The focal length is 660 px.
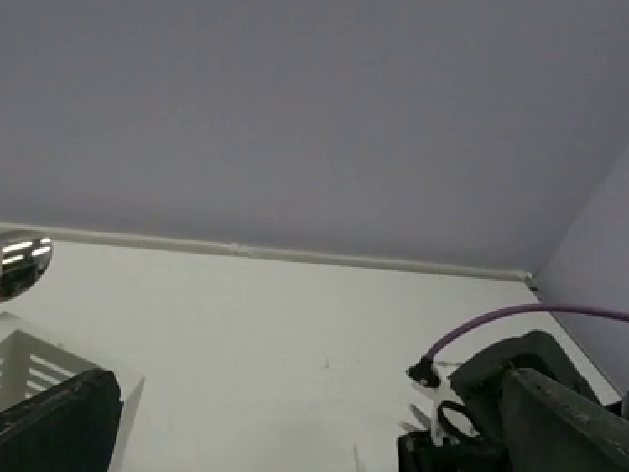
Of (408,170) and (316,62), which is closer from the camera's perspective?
(316,62)

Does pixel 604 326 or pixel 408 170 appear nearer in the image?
pixel 408 170

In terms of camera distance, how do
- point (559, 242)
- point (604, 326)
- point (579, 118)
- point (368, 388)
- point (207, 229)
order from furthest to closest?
point (559, 242), point (604, 326), point (579, 118), point (207, 229), point (368, 388)

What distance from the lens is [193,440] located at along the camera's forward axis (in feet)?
1.89

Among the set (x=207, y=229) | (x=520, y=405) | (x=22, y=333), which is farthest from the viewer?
(x=207, y=229)

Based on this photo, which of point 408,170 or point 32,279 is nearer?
point 32,279

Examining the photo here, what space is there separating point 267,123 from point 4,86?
10.98 inches

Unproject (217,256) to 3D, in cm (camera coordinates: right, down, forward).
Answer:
(-12.2, 2.6, 83.0)

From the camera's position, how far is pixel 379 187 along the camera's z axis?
35.66 inches

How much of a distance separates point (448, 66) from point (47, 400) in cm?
77.3

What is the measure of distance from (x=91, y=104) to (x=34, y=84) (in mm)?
57

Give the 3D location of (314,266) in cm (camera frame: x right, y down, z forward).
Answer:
(0.0, 4.2, 89.1)

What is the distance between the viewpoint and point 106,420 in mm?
141

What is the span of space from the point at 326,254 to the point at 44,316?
410mm

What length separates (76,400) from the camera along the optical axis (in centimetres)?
12.5

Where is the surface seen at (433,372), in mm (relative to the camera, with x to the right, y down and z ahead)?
(94, 107, 507)

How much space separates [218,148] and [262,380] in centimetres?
28.4

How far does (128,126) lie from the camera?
2.426 feet

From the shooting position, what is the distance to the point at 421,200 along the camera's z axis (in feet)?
3.11

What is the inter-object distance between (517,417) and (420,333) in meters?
0.72

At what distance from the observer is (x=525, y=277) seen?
1.10 metres

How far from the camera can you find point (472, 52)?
823 millimetres

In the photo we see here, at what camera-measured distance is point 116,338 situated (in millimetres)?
648
